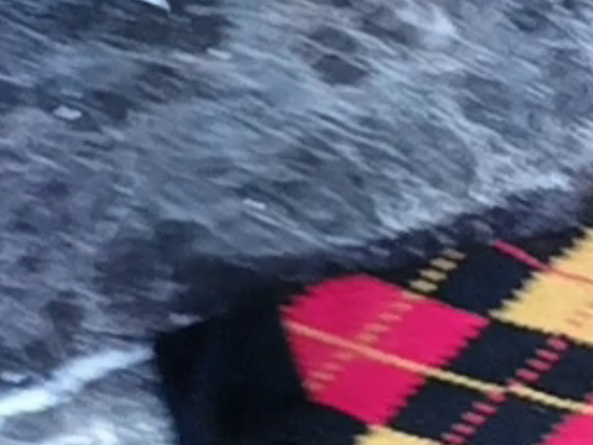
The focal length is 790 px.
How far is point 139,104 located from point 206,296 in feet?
0.161

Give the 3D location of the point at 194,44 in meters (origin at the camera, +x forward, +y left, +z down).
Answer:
(0.191, 0.025, -0.044)

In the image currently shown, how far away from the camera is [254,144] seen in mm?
192

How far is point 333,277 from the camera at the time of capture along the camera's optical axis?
7.63 inches

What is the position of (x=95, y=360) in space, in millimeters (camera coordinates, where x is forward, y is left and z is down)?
(184, 47, 34)

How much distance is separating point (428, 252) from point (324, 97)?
0.047 metres

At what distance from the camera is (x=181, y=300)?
188 mm

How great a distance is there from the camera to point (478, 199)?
200 millimetres

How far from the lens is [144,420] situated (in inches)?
7.30

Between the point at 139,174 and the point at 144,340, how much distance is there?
1.57 inches

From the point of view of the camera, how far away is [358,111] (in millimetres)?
197

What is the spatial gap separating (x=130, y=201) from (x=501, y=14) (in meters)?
0.109

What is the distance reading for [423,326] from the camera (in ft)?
0.599

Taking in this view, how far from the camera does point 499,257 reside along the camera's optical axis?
18.5 centimetres

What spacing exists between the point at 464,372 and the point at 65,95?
0.382 ft

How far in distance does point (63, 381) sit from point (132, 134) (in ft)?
0.204

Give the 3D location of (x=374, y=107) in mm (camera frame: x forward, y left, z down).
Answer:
(197, -20, -29)

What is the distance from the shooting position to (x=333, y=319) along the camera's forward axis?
18.1 centimetres
